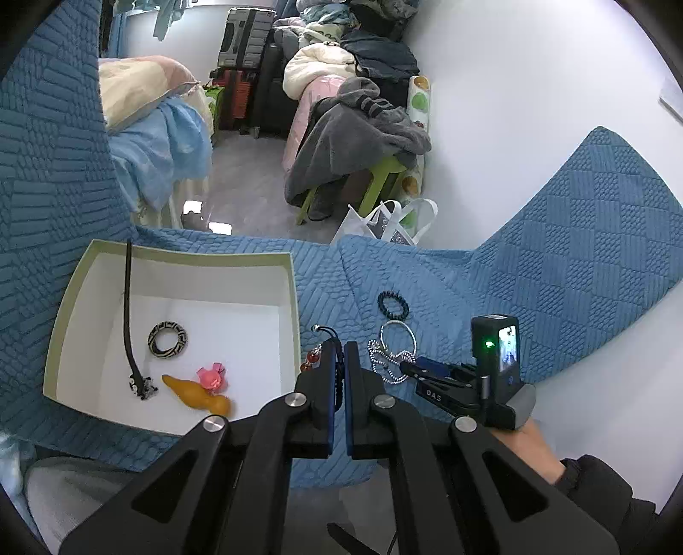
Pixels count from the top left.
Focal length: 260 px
Q: From the camera, how far is point <276, 179>, in millimeters?
A: 1213
Q: Give me the range from the camera to point <420, 318>. (in millimeters)
A: 423
Q: Point <454, 228> vs point <296, 412>: is the first one nearer the camera? (yes/no)
A: no
Q: Which sits further from the lens, point <406, 306> or point <283, 253>?
A: point <406, 306>
Q: How far is point <361, 211> from where the picture was taken, in millimeters?
A: 879
Q: Quick check: how far is point <361, 211> from point <406, 306>, in millimeters?
A: 540
Q: Estimate how far point <276, 179> lies from point <283, 253> in the physical scene. (in millimeters)
A: 1099
